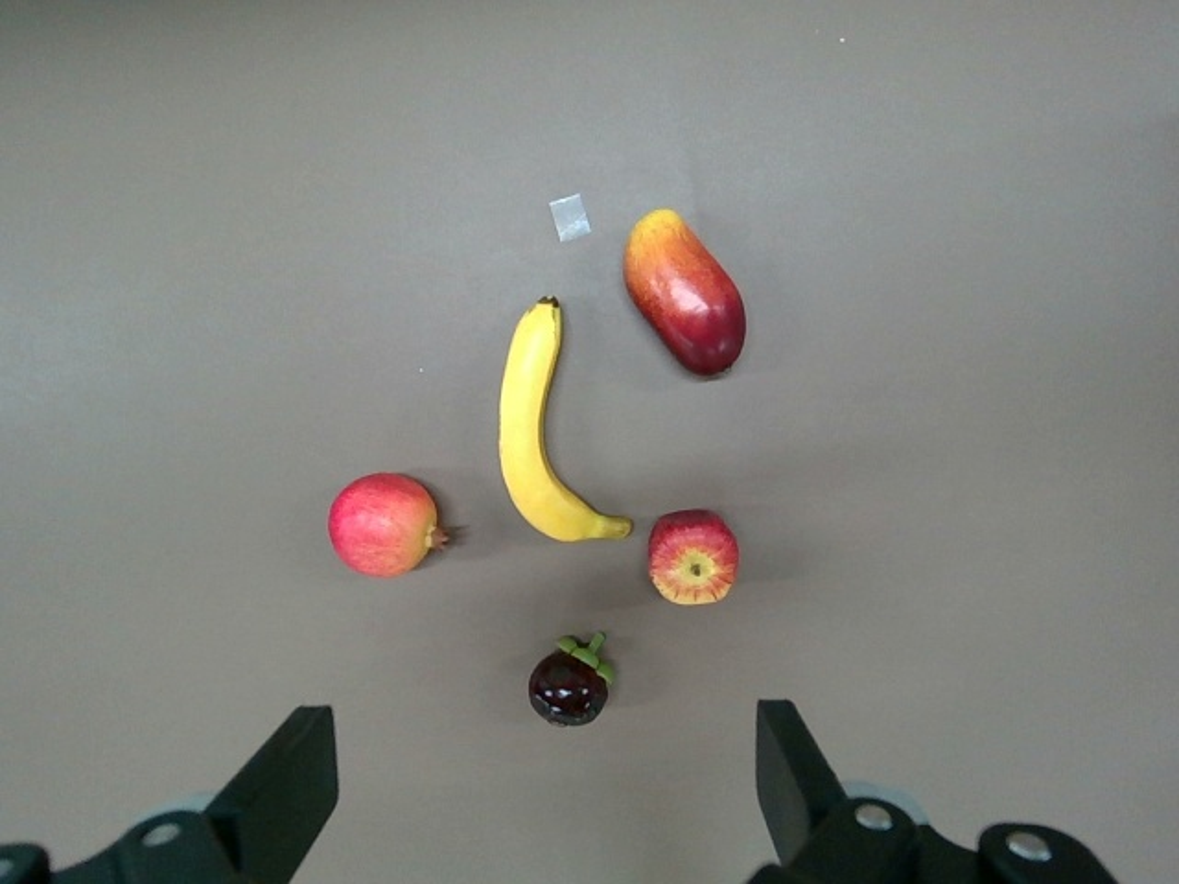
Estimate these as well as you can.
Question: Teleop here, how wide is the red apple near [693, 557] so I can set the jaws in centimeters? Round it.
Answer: 6 centimetres

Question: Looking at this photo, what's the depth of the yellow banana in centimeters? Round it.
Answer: 53 centimetres

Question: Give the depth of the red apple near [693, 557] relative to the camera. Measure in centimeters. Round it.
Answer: 50 centimetres

